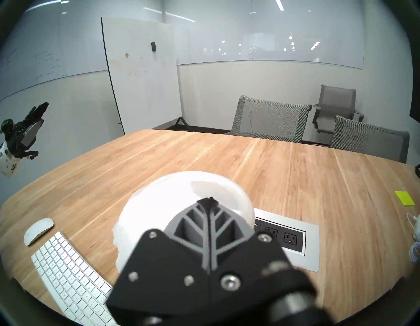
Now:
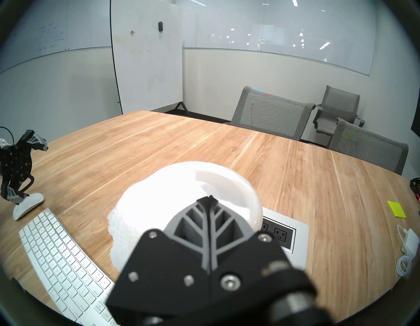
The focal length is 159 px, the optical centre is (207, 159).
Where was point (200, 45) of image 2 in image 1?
[194, 60]
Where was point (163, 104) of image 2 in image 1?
[163, 121]
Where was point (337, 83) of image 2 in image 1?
[331, 81]
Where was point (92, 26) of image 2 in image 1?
[87, 51]
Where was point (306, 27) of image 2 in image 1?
[294, 29]
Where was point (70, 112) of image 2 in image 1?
[74, 136]
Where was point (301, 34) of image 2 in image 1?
[291, 37]
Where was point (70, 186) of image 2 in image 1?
[80, 208]
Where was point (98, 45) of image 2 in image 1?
[95, 70]
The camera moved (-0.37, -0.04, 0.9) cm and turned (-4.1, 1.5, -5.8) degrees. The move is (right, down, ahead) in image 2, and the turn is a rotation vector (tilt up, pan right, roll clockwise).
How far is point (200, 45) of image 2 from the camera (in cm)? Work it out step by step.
In image 1: (194, 60)
Lens distortion: too large to triangulate
Depth by eye: about 239.3 cm
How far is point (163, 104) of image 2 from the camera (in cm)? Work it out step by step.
In image 1: (163, 121)
Lens distortion: small
With the camera's turn undone = (163, 121) rotated by (4.1, -1.5, 5.8) degrees = (162, 104)
Parallax in x = 162 - 163 = -1 px, too small to triangulate
Depth by eye: about 250.5 cm
